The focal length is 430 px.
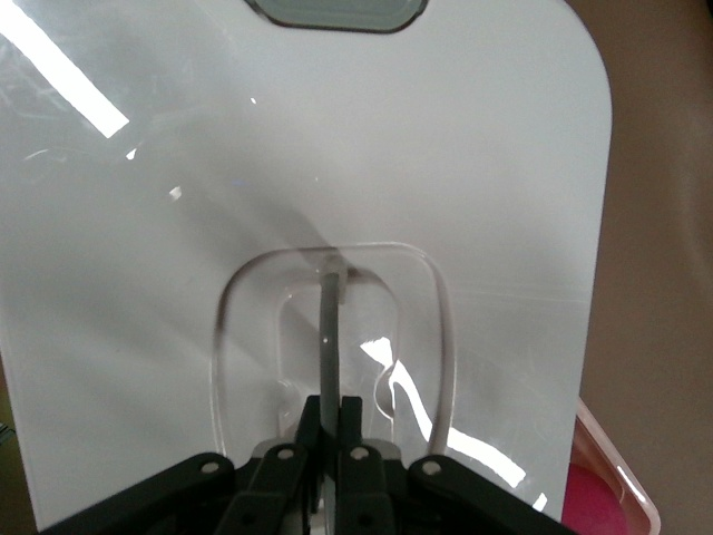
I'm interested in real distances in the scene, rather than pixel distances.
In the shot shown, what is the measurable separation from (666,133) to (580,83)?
424 millimetres

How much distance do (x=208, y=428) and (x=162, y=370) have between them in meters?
0.032

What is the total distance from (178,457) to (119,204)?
0.105 metres

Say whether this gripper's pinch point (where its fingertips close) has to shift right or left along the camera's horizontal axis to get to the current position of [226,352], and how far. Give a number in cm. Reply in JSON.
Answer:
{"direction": "left", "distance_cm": 4.3}

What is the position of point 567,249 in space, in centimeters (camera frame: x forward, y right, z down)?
(17.3, 8.4, -0.9)

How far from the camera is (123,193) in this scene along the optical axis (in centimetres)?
15.0

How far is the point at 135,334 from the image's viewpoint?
0.537ft

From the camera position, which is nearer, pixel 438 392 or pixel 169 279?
pixel 169 279

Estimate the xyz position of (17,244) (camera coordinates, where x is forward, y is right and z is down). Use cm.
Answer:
(14.4, -11.5, -0.9)

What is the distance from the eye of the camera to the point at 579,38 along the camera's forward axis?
0.496 ft

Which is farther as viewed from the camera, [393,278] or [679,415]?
[679,415]

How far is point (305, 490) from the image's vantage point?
115 millimetres

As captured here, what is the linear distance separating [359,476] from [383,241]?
91 mm

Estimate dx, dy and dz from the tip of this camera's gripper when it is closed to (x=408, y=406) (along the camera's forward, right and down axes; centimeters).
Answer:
(2.8, 3.2, -0.2)

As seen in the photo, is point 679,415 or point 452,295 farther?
point 679,415

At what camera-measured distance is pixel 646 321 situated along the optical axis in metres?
0.563

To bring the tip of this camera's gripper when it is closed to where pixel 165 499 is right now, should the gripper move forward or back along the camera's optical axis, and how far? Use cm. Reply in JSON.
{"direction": "back", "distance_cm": 6.7}

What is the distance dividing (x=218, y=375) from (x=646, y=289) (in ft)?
1.843

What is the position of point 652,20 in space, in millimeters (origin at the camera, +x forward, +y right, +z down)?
(435, 297, -255)

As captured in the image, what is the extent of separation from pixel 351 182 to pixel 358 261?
0.104ft

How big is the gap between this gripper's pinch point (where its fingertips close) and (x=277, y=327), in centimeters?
4.7

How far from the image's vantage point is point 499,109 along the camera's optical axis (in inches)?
6.29

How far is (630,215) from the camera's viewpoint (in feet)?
1.663

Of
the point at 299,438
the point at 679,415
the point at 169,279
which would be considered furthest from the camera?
the point at 679,415

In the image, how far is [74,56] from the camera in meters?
0.133

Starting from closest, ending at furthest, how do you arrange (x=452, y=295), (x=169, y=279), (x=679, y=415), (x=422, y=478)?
1. (x=422, y=478)
2. (x=169, y=279)
3. (x=452, y=295)
4. (x=679, y=415)

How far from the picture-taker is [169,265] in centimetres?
15.9
